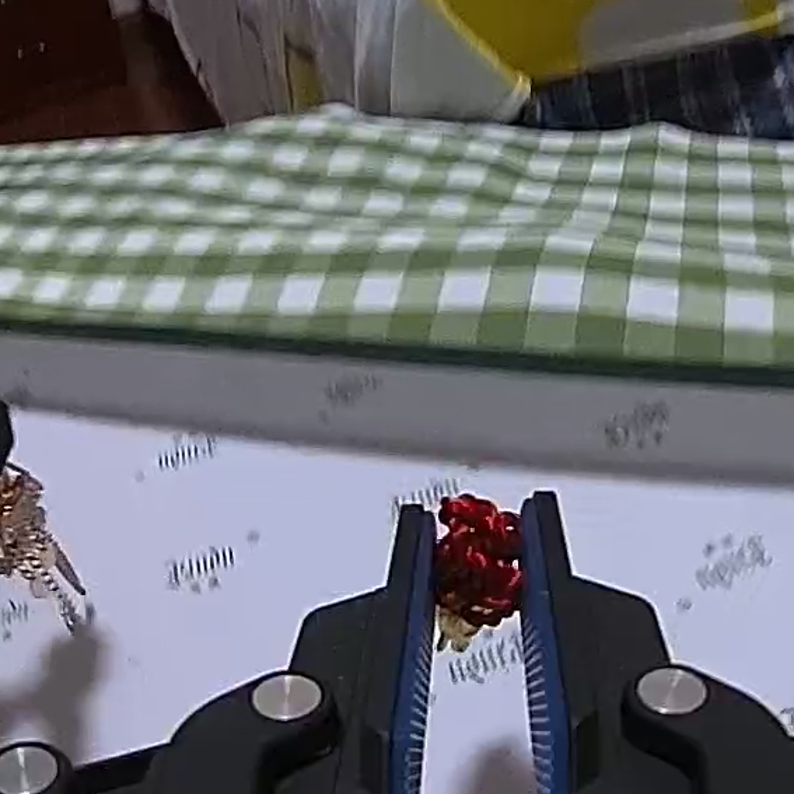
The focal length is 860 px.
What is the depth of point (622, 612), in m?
0.090
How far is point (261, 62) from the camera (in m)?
0.745
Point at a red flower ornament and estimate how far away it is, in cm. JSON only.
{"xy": [476, 548], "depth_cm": 11.2}
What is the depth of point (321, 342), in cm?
21.7
